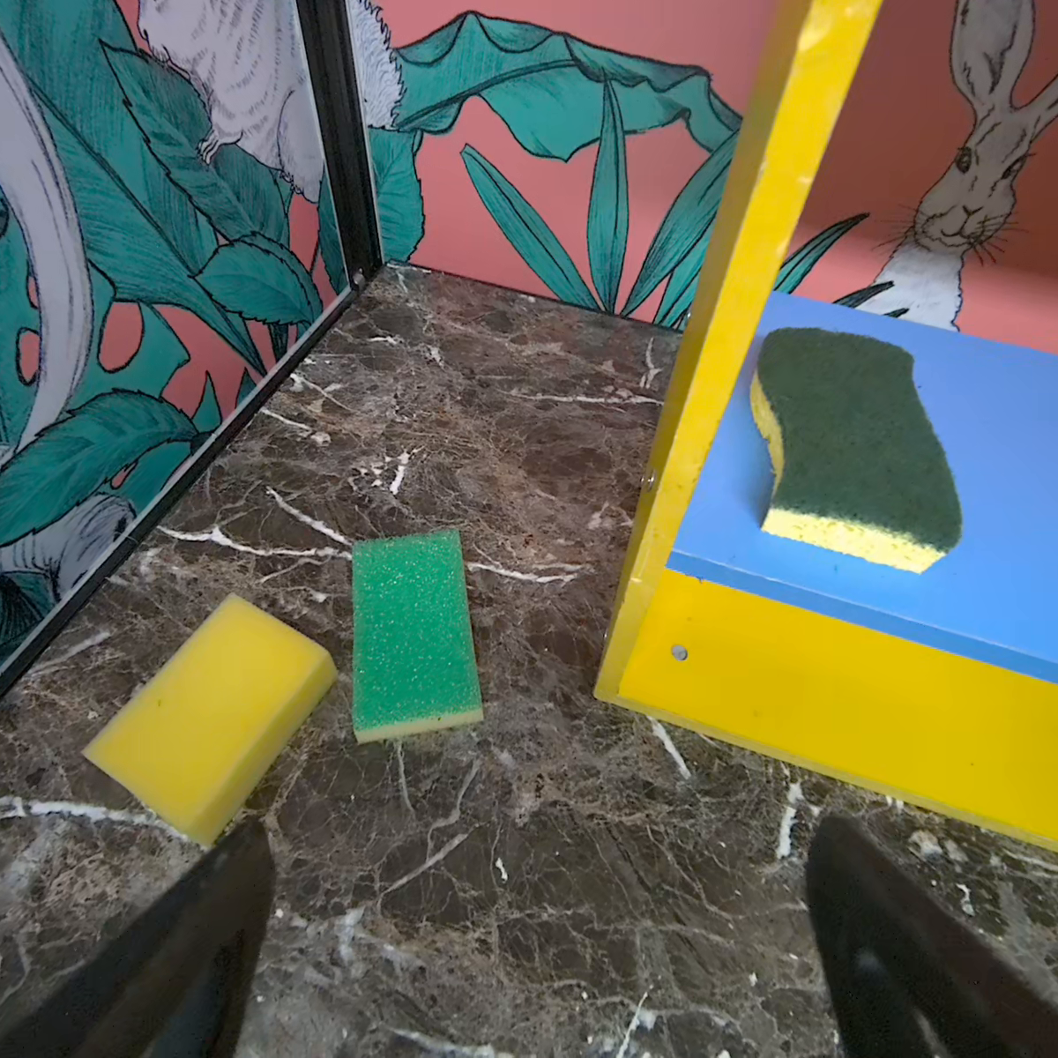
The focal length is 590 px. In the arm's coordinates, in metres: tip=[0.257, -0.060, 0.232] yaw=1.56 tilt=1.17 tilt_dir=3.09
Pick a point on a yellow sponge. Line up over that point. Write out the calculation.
Yellow sponge: at (212, 715)
Going straight down, the gripper lands at: (482, 984)
Gap right in the picture ≈ -0.140 m
Gap up in the picture ≈ 0.102 m
Picture right, in the arm's axes = (cos(yaw), sin(yaw)) = (cos(1.56), sin(1.56)) = (0.011, 1.000)
Picture up, in the arm's axes = (-sin(yaw), cos(yaw)) = (-1.000, 0.011)
Move = gap right · picture right + gap up · picture up = -0.140 · (0.011, 1.000) + 0.102 · (-1.000, 0.011) = (-0.104, -0.139) m
Target = tip + move = (0.257, -0.060) + (-0.104, -0.139) = (0.153, -0.199) m
Length of the move = √((-0.104)² + (-0.139)²) = 0.174 m
Lined up before moving (within 0.02 m)? 0.174 ≥ 0.02, so no
